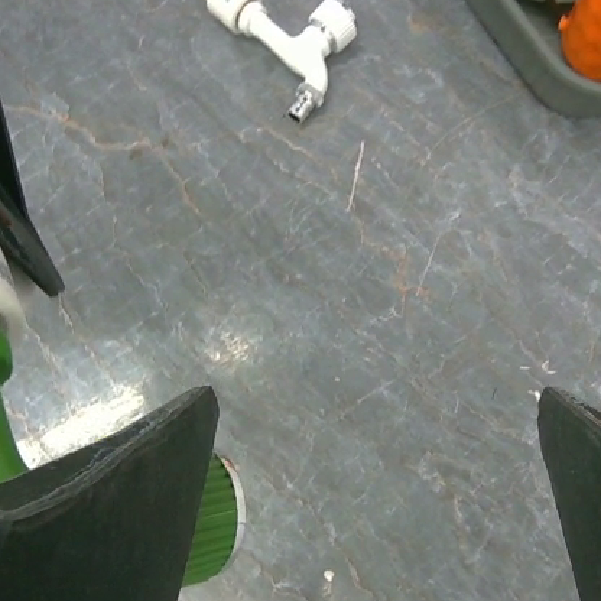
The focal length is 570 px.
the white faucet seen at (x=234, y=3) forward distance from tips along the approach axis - 42 cm.
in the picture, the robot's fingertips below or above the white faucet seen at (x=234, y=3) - Below.
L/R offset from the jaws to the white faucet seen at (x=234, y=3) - Left: 12 cm.
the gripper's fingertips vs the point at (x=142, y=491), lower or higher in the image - Higher.
